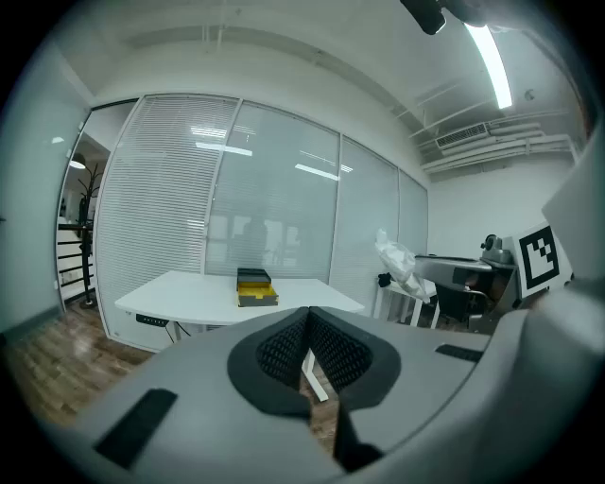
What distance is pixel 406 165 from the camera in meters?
1.955

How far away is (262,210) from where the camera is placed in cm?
109.6

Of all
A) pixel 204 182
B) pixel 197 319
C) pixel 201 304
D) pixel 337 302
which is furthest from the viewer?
pixel 204 182

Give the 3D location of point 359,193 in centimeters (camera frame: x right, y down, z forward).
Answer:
(61.4, -51.5, 148.6)

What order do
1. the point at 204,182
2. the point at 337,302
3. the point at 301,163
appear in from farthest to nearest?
1. the point at 301,163
2. the point at 204,182
3. the point at 337,302

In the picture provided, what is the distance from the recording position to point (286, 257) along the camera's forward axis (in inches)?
45.78

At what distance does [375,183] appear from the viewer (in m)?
1.602

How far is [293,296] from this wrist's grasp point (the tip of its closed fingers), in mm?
762

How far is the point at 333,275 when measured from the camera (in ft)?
4.366

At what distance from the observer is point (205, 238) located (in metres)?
0.923

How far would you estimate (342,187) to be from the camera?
4.572ft

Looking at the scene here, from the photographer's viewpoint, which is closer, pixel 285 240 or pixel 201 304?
pixel 201 304

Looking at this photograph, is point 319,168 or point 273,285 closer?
point 273,285

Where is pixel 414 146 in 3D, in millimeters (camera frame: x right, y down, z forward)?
(2263, -1908, 2190)

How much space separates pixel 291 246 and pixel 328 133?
1305 mm

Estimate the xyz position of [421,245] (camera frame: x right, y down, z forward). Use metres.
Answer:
(2.002, 0.099, 2.049)

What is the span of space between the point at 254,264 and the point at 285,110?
155.1cm

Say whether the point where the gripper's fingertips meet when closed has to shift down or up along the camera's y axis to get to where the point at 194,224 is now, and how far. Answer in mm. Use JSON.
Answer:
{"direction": "up", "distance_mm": 165}

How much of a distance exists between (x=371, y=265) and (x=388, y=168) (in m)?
1.387

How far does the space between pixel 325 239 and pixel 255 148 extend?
1025mm

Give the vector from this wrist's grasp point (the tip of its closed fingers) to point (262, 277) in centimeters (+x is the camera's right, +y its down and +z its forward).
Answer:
(-28.2, 19.5, 78.5)

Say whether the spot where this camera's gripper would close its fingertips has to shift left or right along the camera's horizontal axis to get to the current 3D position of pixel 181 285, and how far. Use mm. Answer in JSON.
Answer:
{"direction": "left", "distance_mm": 680}

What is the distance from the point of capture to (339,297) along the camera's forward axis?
0.866 metres

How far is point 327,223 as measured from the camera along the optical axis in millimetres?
1316

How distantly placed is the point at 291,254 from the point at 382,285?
1086mm

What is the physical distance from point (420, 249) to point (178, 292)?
298.9 cm
